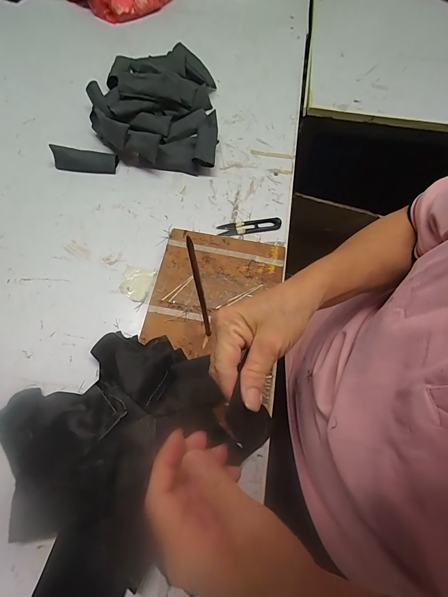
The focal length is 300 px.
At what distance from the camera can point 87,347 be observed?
404 millimetres

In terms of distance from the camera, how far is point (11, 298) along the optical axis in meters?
0.430

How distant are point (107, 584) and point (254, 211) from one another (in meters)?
0.495

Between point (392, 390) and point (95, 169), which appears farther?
point (95, 169)

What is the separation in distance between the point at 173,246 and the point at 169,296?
84 mm

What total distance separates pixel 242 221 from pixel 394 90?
444 millimetres

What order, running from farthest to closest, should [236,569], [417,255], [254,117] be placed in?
[254,117]
[417,255]
[236,569]

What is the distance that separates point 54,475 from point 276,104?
69.5cm

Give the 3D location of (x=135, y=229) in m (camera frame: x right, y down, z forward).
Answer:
(-0.143, -0.111, 0.478)

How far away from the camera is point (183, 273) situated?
17.19 inches

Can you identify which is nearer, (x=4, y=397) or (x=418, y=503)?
(x=418, y=503)

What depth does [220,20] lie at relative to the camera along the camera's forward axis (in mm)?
716

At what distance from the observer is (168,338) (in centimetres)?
39.9

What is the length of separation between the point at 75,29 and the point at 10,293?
2.139 ft

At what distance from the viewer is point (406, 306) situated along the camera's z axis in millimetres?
265

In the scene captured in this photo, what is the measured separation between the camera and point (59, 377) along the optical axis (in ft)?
1.277

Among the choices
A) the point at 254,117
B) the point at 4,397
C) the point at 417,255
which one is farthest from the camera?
the point at 254,117

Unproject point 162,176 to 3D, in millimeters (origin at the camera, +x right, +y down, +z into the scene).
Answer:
(-108, -214, 519)

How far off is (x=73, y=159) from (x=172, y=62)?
281 mm

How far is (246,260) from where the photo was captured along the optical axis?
17.70 inches

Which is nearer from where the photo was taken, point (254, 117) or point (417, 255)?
point (417, 255)

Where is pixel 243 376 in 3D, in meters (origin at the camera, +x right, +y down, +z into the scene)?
(0.014, 0.059, 0.231)

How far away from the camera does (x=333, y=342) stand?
14.18 inches
